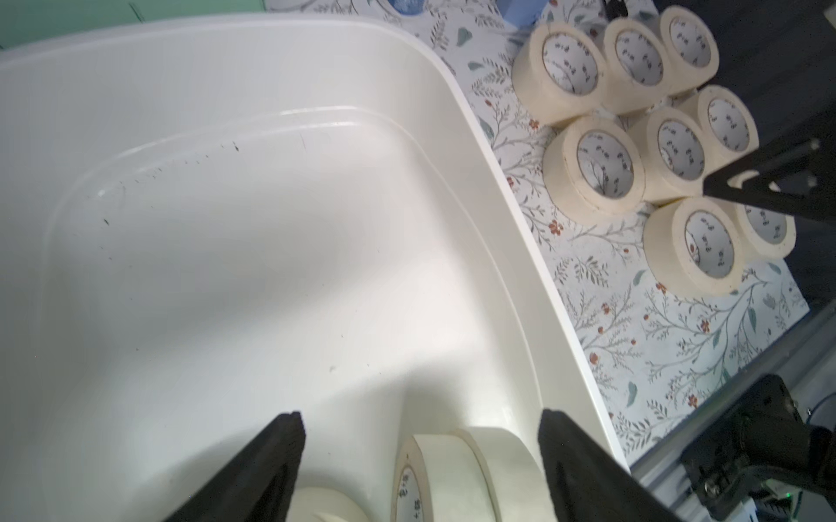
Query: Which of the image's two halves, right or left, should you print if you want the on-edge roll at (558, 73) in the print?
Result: right
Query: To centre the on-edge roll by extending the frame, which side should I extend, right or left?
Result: right
